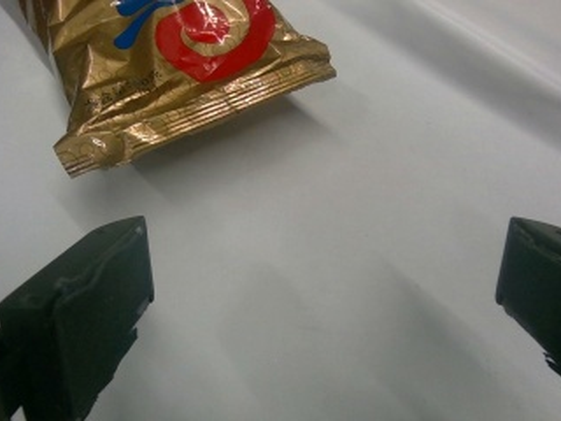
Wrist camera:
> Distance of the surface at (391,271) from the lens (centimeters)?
12.9 cm
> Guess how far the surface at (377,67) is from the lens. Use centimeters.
17.8 cm
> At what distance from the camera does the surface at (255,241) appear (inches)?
5.3 in
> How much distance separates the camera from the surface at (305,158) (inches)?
6.0 in
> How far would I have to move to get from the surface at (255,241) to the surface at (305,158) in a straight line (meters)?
0.041 m
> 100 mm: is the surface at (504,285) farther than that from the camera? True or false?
False
